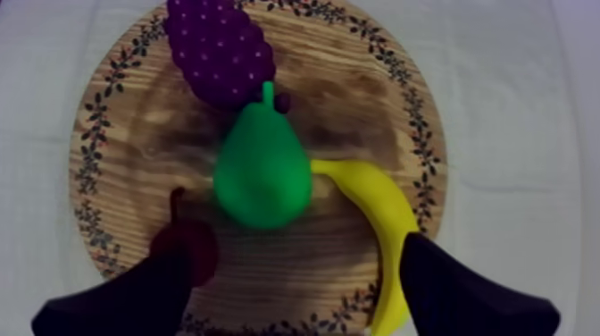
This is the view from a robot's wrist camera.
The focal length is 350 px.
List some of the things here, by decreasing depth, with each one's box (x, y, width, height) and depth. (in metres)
yellow toy banana: [312, 160, 107, 176]; 0.241 m
round wooden board: [70, 0, 376, 335]; 0.232 m
purple toy grapes: [166, 0, 110, 111]; 0.210 m
green toy pear: [213, 81, 99, 149]; 0.204 m
red toy cherry: [150, 188, 68, 99]; 0.204 m

